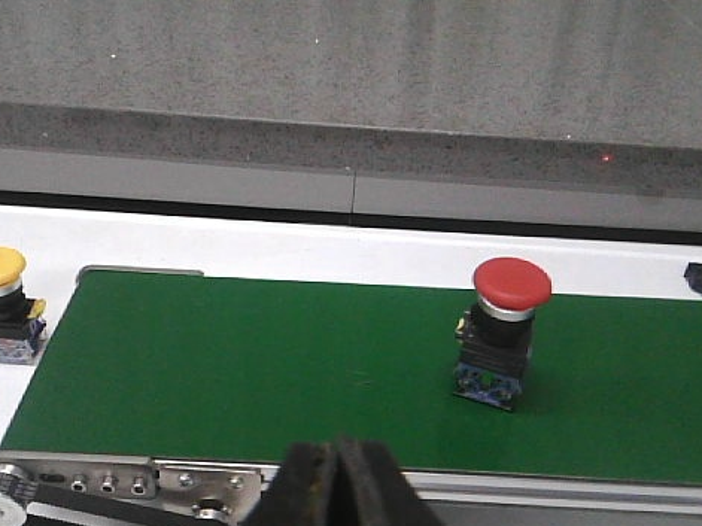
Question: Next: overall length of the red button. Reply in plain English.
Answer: Lengthwise, the red button comes in at around 7.8 cm.

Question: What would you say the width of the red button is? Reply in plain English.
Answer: To grasp the red button, the gripper must open about 3.8 cm.

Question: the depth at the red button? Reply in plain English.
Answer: Measured from the camera, the red button is 36.4 cm away.

